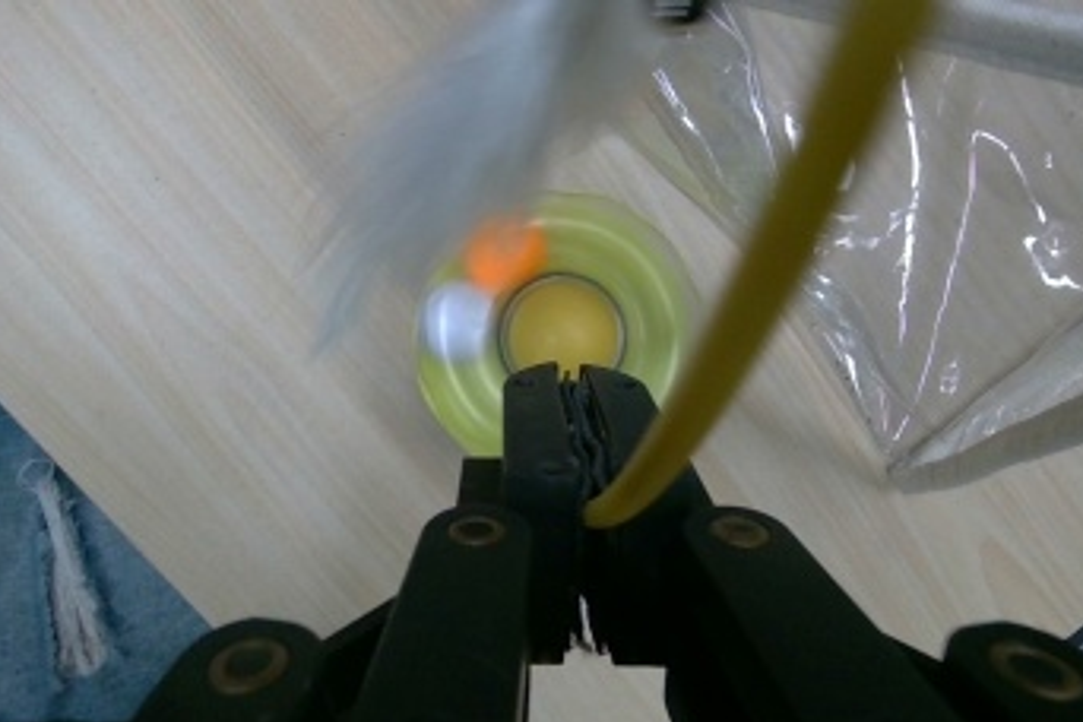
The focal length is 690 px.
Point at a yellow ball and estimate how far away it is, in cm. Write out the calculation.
Pixel: (562, 321)
Edge pixels: (501, 326), (622, 326)
Span in pixels = 622 − 501 = 121 px
Actual span ≈ 3.2 cm
Depth = focal length × actual span ÷ span in pixels = 690 × 3.2 ÷ 121 = 18.2 cm
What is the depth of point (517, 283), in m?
0.18
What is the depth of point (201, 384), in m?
0.25
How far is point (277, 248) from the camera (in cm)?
24.7
